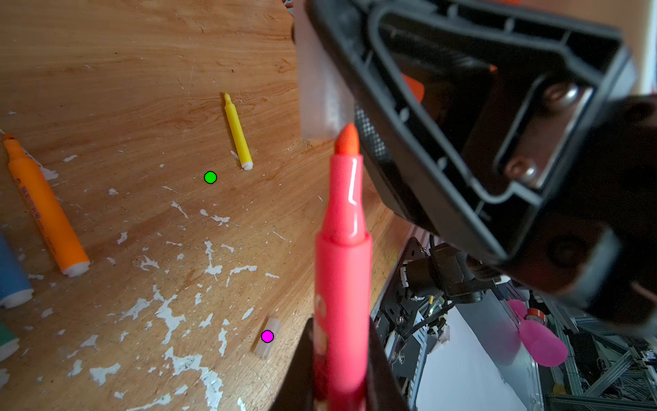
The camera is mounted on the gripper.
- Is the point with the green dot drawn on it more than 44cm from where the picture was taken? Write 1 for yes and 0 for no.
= 0
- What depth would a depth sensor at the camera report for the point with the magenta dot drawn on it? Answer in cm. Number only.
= 25.4
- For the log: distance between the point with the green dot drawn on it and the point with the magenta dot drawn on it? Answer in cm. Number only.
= 18.9
